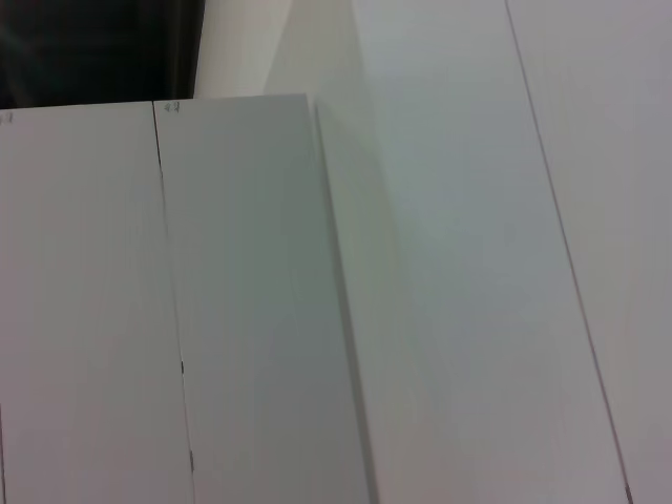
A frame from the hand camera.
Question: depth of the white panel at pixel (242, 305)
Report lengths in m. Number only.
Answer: 1.405

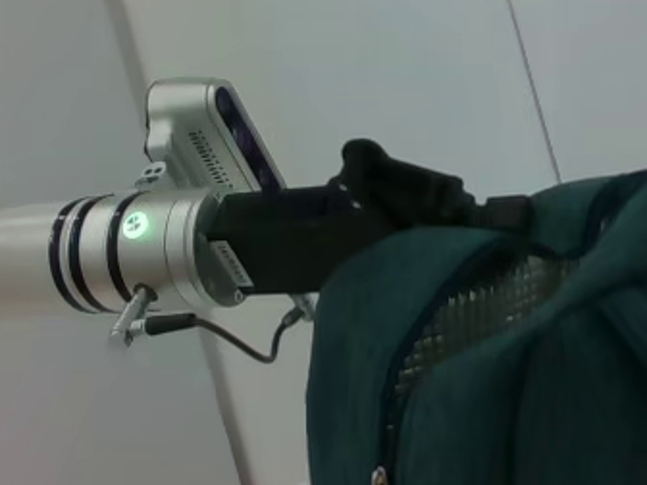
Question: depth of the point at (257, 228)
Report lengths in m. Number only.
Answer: 0.582

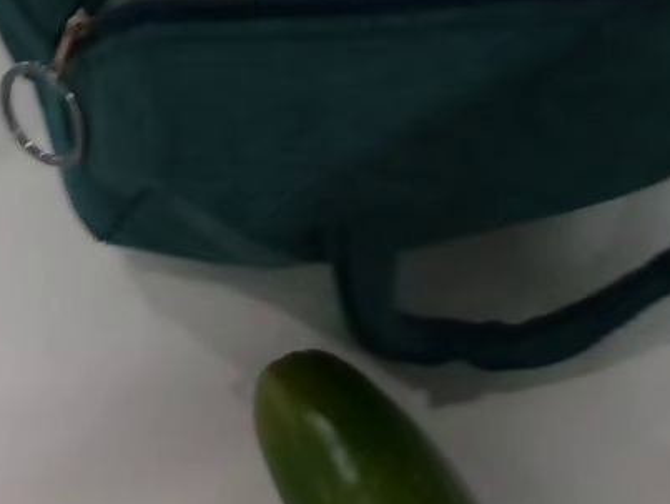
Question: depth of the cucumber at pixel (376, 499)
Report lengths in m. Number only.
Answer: 0.262

